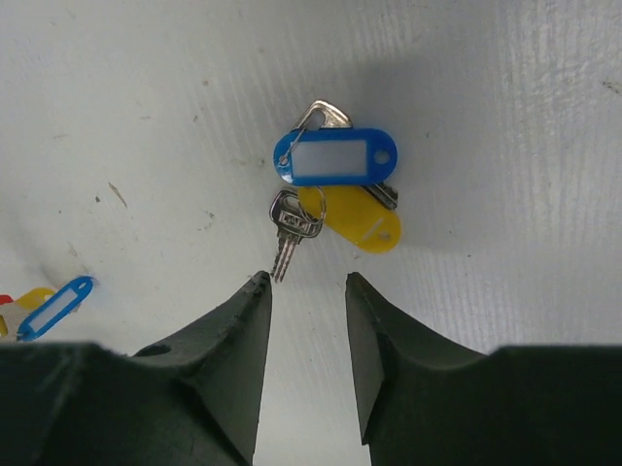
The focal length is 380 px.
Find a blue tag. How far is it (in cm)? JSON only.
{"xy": [342, 155], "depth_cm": 14.7}
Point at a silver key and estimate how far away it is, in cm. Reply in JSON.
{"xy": [294, 223], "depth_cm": 17.3}
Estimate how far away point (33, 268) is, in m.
0.259
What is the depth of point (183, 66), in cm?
15.5
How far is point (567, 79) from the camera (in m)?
0.117
